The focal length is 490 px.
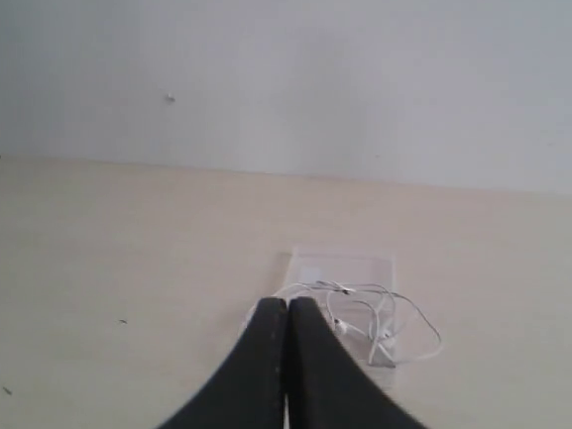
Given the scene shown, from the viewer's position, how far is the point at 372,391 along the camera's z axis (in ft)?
0.258

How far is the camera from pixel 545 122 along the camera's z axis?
2.039 feet

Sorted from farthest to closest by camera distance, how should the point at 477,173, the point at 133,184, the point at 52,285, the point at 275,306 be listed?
the point at 133,184, the point at 477,173, the point at 52,285, the point at 275,306

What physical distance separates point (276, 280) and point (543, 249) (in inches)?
11.75

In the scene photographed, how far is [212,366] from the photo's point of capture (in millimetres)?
414

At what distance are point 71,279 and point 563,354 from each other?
481mm

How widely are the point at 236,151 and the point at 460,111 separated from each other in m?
0.344

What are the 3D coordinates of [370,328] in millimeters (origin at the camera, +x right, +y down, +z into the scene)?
(75, 101, 440)

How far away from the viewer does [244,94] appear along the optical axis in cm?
73.6

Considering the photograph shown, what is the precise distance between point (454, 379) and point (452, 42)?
0.417m

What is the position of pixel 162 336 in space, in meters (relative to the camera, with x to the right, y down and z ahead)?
(-0.113, 0.111, 0.451)

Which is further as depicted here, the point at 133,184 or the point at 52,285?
the point at 133,184

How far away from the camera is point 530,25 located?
574 mm

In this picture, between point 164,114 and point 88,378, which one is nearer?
point 88,378

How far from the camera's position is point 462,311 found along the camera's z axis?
0.458m

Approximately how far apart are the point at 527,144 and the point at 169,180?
0.522 m

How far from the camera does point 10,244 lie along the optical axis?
616 mm

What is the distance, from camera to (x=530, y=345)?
41.5cm

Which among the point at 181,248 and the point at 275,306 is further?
the point at 181,248

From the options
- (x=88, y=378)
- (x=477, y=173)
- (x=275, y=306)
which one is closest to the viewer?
(x=275, y=306)

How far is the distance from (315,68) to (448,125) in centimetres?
19.8

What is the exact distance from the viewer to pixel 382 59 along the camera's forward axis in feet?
2.120

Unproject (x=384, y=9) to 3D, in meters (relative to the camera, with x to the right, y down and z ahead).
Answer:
(0.125, -0.261, 0.616)
